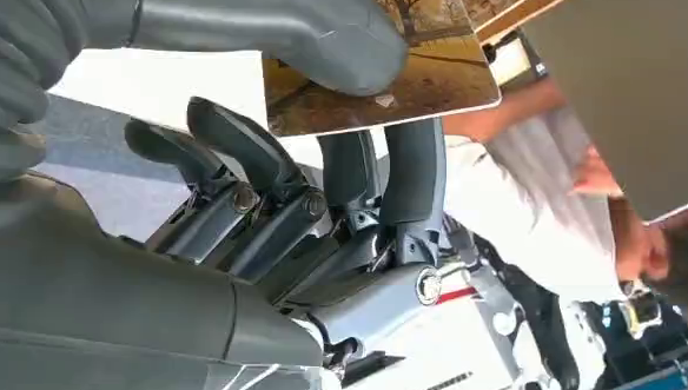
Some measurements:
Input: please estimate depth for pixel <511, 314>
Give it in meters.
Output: Approximately 1.737 m
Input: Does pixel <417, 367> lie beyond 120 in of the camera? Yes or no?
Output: Yes
